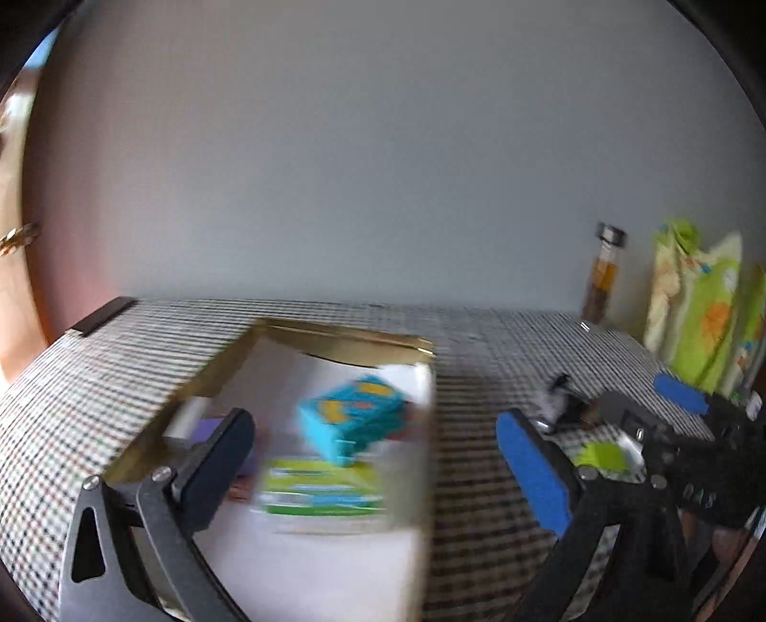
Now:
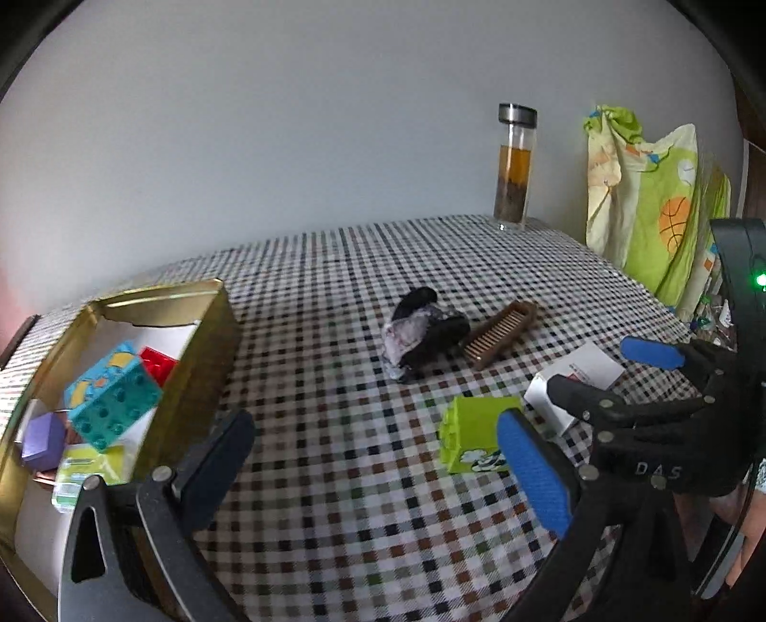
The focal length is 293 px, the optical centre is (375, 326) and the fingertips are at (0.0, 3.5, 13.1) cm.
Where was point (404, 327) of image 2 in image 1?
[556, 399]
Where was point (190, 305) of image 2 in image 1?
[375, 350]
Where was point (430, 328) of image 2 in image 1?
[571, 403]
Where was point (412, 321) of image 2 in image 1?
[561, 396]
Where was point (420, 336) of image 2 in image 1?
[566, 406]
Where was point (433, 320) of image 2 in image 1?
[571, 397]
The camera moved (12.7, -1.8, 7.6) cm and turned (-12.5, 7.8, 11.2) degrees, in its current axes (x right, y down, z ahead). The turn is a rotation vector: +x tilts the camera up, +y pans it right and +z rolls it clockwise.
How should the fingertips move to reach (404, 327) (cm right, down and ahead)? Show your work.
In image 1: (556, 399)
Lens distortion: too large to triangulate
Depth by eye ≈ 19.1 cm
Right of the camera = (x - centre x) · depth / focal length = (404 - 375) · 19.1 / 293 = 1.9 cm
Down from the camera = (y - centre y) · depth / focal length = (327 - 326) · 19.1 / 293 = 0.1 cm
Offset = (right, down, depth) - fingertips = (1.9, 0.1, 19.1) - (0.0, 3.5, 13.1) = (1.9, -3.4, 6.0) cm
Would closing now pinch that exact spot? no
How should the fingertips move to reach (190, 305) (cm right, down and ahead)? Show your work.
In image 1: (375, 350)
Lens distortion: too large to triangulate
Depth by eye ≈ 22.0 cm
Right of the camera ≈ -16.3 cm
Down from the camera ≈ -1.9 cm
Offset = (right, down, depth) - fingertips = (-16.3, -1.9, 22.0) - (0.0, 3.5, 13.1) = (-16.3, -5.4, 8.9) cm
Would closing now pinch that exact spot? no
